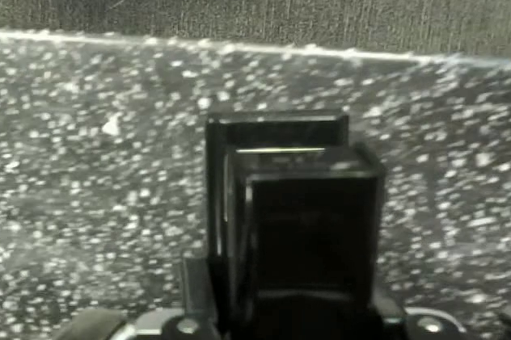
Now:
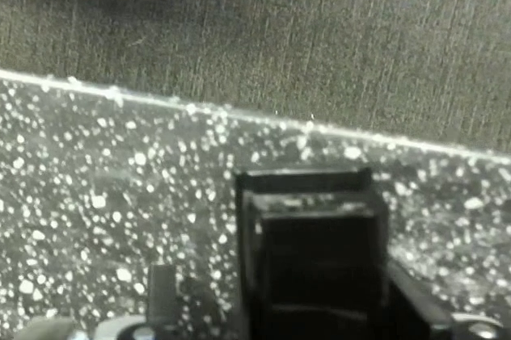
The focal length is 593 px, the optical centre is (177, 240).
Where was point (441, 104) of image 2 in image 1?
[420, 34]
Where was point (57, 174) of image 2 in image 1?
hidden
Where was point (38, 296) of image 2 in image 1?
hidden
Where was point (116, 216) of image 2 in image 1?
hidden
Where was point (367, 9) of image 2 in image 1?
out of view
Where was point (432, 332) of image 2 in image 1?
on the gripper
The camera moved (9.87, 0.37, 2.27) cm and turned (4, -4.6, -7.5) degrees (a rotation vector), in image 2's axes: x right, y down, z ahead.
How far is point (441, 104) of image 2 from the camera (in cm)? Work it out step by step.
In image 1: (420, 34)
Lens distortion: small
Corrected for the turn = (420, 34) rotated by (-4, 4.6, 7.5) degrees = (495, 109)
Disparity in x = 495 - 441 = 54 px
Pixels from centre = 495 - 177 = 318 px
Depth = (focal length * move right - pixels from centre * move ahead) / disparity = (593 * 9.87 - 318 * 2.27) / 54 = (5852.91 - 721.86) / 54 = 5131.05 / 54 = 95.0 cm
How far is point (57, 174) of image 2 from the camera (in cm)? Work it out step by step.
In image 1: hidden, so can't triangulate
Depth ≈ 18.0 cm
